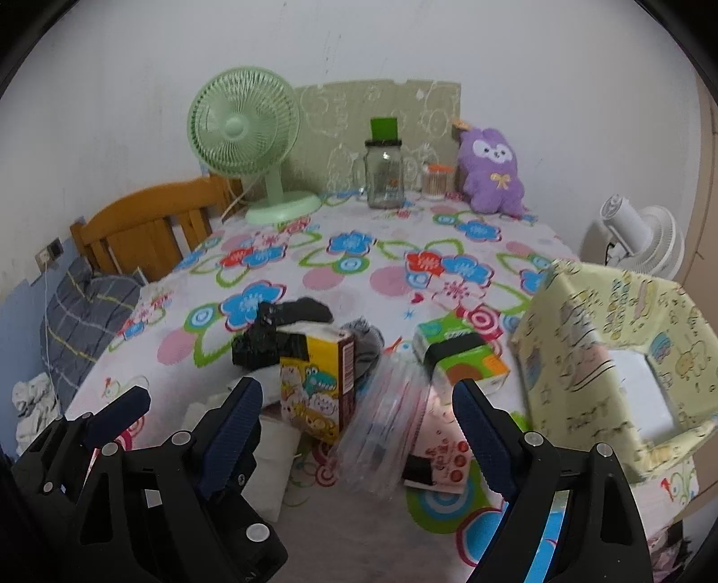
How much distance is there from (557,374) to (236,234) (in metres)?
0.544

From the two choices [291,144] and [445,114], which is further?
[445,114]

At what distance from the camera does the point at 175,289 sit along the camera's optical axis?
0.360 m

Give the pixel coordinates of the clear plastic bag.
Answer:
(380, 427)

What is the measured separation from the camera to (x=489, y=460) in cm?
7.2

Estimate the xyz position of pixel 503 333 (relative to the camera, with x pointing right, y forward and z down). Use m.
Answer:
(0.143, 0.243, 0.025)

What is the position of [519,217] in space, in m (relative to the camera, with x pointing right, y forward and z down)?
(0.335, 0.476, -0.186)

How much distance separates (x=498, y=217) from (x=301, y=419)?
50.5cm

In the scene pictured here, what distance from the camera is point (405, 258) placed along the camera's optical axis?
36.2cm

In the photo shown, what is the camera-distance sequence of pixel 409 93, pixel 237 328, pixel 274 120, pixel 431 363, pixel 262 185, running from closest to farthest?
pixel 431 363
pixel 237 328
pixel 274 120
pixel 409 93
pixel 262 185

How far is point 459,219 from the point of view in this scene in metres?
0.468

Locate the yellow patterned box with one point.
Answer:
[620, 359]

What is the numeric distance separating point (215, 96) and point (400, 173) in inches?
14.54

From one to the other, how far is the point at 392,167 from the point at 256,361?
16.52 inches

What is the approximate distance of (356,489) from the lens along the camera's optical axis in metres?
0.150

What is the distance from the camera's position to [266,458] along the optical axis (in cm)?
15.8

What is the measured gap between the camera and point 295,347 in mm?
165

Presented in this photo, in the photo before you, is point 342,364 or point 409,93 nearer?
point 342,364

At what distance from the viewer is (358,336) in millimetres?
196
